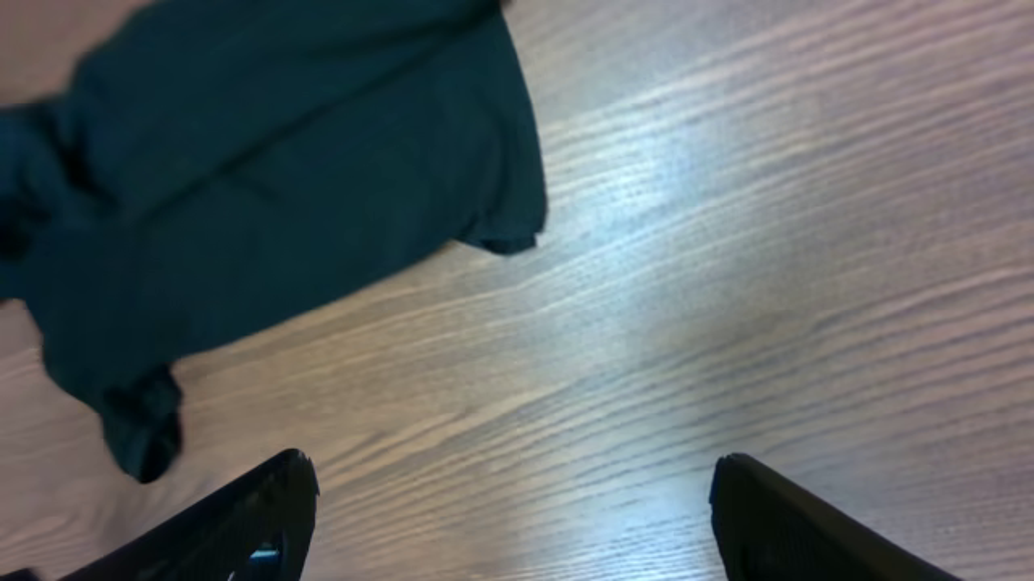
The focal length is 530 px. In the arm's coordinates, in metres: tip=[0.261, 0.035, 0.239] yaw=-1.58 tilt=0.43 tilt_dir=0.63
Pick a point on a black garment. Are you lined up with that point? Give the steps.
Black garment: at (281, 139)
Going straight down, the gripper lands at: (620, 311)
Offset right in the image ≈ -0.251 m
Offset up in the image ≈ 0.120 m
Image right, in the arm's axes = (cos(yaw), sin(yaw)) = (cos(-1.58), sin(-1.58)) = (-0.009, -1.000)
Image up, in the arm's axes = (-sin(yaw), cos(yaw)) = (1.000, -0.009)
Move = offset right × image right + offset up × image up = -0.251 × (-0.009, -1.000) + 0.120 × (1.000, -0.009) = (0.122, 0.250) m
Goal = tip + move = (0.261, 0.035) + (0.122, 0.250) = (0.383, 0.285) m
Length of the move = √(0.122² + 0.250²) = 0.278 m
Lined up (within 0.02 m)? 0.278 ≥ 0.02, so no
